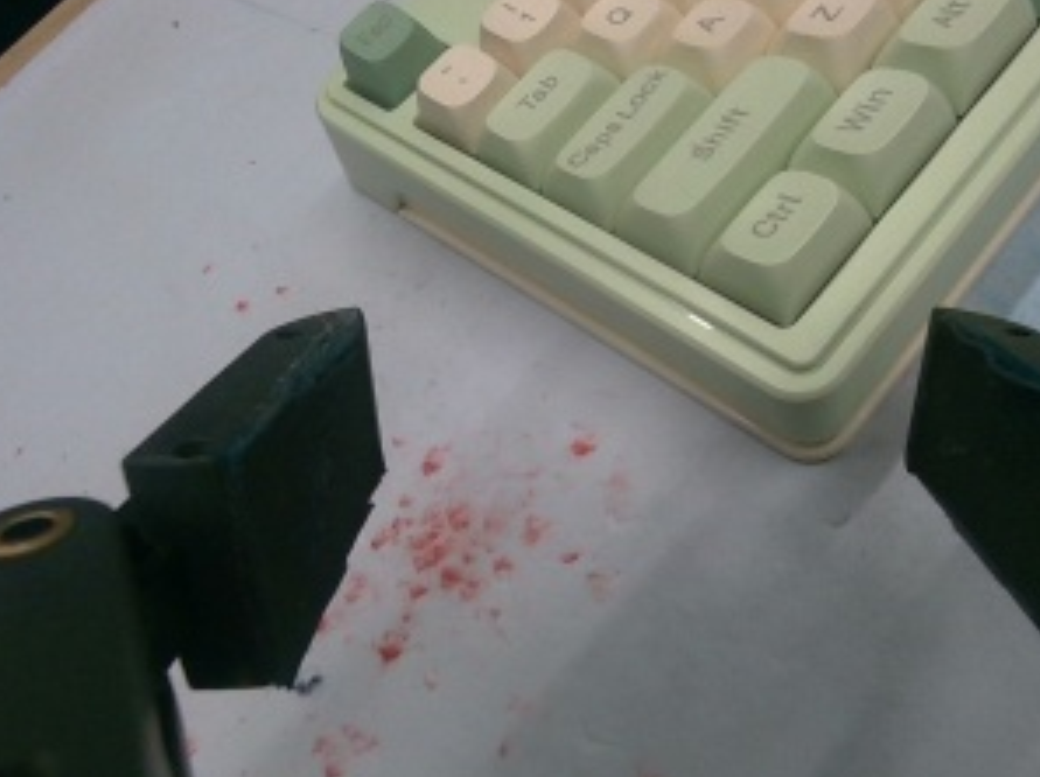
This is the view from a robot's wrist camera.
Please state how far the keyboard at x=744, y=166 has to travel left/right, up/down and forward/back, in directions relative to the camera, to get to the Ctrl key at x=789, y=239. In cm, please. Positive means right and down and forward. [+0.5, +1.4, -1.0]
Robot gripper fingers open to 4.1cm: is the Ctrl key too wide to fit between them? no
